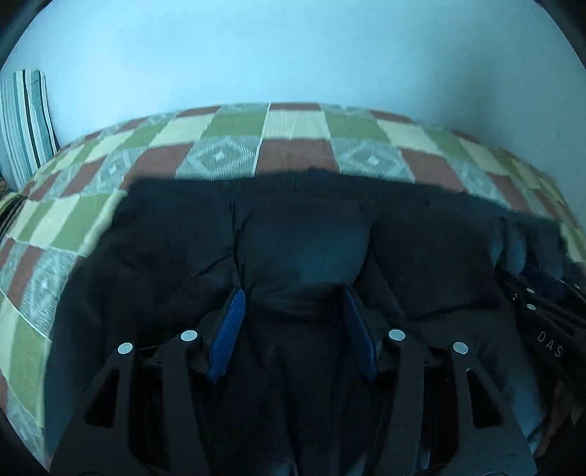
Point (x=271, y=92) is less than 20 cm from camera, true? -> no
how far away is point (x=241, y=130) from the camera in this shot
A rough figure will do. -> approximately 31 cm
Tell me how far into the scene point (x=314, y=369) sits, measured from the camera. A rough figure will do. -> approximately 9 cm
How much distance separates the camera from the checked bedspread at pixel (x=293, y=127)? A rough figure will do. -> approximately 31 cm
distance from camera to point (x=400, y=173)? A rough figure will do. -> approximately 25 cm
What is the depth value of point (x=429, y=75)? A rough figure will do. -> approximately 33 cm
